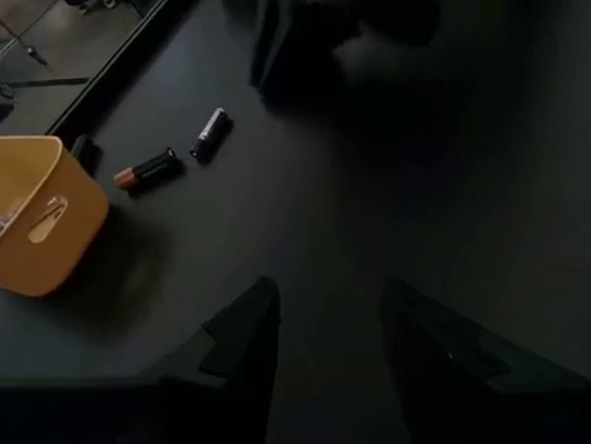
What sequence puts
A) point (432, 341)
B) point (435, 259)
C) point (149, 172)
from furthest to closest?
1. point (149, 172)
2. point (435, 259)
3. point (432, 341)

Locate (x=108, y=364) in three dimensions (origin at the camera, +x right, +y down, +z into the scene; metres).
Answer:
(-0.104, 0.079, 0.218)

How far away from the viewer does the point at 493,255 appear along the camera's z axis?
17.1 centimetres

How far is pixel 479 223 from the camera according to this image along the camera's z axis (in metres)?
0.181

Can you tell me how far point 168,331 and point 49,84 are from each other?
3.408 meters

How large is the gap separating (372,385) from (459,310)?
0.154 ft

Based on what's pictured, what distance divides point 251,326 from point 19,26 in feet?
14.906

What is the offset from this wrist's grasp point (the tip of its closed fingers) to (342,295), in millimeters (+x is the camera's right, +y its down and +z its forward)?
(14, 14, 78)

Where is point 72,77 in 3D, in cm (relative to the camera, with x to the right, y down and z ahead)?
(-160.6, -103.9, 281.7)

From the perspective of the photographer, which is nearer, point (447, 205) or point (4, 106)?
point (447, 205)

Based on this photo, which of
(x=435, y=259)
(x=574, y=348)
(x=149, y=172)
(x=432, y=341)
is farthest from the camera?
(x=149, y=172)

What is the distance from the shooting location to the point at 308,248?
0.688 ft

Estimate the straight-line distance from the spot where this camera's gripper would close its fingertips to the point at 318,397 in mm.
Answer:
77

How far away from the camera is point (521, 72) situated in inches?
8.70

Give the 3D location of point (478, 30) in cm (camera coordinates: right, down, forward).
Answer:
(11.5, -12.1, 25.4)

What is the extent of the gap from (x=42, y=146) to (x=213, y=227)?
0.149m

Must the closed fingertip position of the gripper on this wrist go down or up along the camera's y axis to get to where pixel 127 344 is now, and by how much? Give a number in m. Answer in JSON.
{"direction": "down", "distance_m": 0.049}

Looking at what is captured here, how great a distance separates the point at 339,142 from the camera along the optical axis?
0.245 m

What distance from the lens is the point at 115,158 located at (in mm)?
339

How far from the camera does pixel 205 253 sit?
9.32 inches

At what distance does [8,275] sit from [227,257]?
5.49 inches

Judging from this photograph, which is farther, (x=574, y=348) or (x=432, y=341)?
(x=574, y=348)

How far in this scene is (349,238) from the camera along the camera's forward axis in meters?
0.203

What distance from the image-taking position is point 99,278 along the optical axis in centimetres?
26.1

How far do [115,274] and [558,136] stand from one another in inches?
10.33

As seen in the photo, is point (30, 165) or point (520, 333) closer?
point (520, 333)

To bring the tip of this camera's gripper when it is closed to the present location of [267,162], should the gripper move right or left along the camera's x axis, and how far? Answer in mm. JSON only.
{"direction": "left", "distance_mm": 26}
